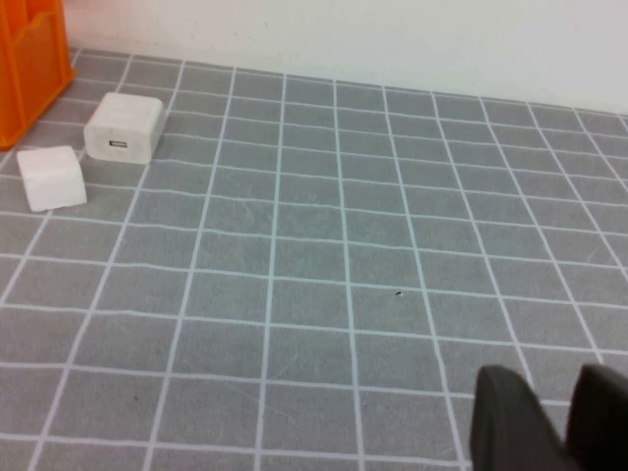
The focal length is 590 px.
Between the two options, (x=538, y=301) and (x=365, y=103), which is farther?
(x=365, y=103)

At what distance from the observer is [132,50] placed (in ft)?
1.925

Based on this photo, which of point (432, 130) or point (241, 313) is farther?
point (432, 130)

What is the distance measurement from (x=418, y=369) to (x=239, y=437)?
4.39 inches

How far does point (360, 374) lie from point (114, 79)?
0.369 m

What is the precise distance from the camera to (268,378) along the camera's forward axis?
328mm

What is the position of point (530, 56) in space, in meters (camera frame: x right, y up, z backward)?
(0.217, 0.191, -0.596)

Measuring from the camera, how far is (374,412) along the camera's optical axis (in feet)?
1.054

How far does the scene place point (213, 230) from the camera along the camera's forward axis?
1.351 ft

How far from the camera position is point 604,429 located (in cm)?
10.5

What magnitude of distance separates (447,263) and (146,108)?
0.255 meters

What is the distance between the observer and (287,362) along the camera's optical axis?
33.7 cm

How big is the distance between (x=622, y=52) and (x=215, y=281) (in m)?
0.480

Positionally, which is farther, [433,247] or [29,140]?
[29,140]

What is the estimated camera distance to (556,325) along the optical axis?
0.388 metres

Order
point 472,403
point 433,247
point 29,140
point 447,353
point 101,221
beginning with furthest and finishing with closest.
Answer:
point 29,140 → point 433,247 → point 101,221 → point 447,353 → point 472,403

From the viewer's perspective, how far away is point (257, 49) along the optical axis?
589 millimetres

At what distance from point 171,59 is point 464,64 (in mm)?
292

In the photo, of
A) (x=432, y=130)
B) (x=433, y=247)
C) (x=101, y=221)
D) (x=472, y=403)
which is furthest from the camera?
(x=432, y=130)

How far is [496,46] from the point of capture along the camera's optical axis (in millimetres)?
589

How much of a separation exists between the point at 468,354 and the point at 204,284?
0.167 meters

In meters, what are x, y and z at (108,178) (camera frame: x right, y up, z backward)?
(-0.149, 0.051, -0.437)

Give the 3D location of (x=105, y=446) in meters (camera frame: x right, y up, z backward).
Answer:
(-0.098, -0.094, -0.286)
